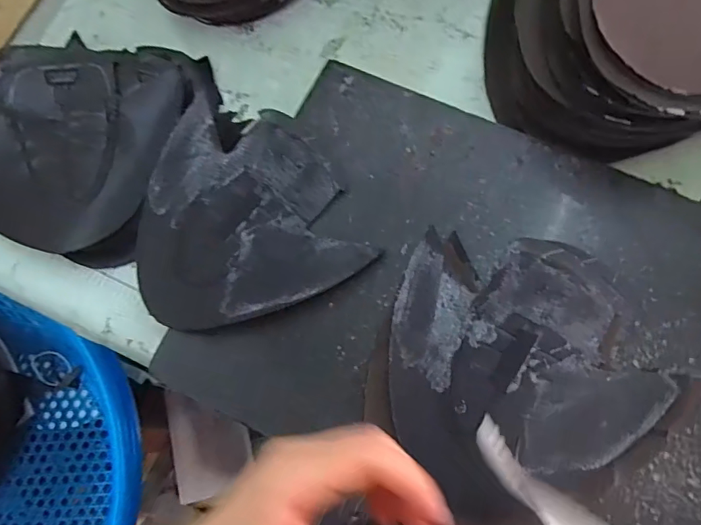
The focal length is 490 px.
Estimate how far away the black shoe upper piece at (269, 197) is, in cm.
38.5
